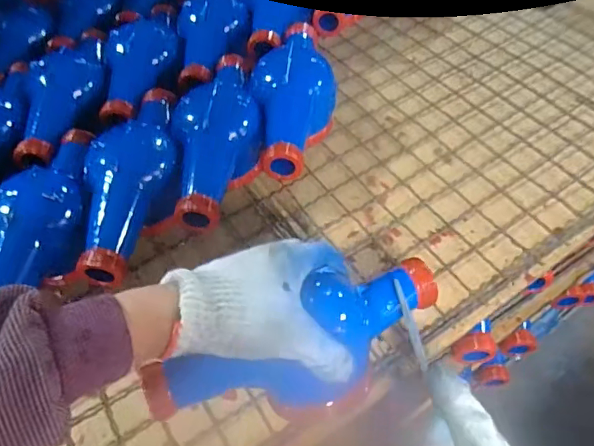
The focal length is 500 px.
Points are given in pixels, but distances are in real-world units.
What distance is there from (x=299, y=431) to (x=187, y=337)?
0.560 ft

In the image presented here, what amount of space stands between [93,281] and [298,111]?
0.25 metres

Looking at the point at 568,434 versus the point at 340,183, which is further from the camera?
the point at 568,434

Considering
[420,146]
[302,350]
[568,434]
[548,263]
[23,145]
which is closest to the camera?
[302,350]

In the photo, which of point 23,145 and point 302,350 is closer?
point 302,350

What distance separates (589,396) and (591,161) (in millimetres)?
357

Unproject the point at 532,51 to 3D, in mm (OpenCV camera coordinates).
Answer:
(299, -217, 634)

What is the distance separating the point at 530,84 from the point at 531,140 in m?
0.09

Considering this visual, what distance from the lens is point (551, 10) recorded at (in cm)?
69.0

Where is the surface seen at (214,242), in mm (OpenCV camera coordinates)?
(-83, 19, 502)

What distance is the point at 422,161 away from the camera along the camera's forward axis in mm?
546

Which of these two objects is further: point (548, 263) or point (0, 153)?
point (0, 153)

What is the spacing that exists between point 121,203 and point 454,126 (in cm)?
36.8

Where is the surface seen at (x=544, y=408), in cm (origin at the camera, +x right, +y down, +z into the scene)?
(34.1, 25.6, 69.1)

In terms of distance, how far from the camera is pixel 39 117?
1.709ft

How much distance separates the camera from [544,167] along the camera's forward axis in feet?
1.72

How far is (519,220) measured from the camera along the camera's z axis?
1.607 ft

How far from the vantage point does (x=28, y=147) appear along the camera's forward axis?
1.657ft

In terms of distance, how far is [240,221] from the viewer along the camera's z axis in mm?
517

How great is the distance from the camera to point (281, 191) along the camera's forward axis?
539mm

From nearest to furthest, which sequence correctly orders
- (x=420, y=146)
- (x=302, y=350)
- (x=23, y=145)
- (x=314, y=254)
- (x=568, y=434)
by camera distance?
(x=302, y=350) < (x=314, y=254) < (x=23, y=145) < (x=420, y=146) < (x=568, y=434)

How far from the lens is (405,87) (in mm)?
617

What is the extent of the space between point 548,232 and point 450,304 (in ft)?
0.42
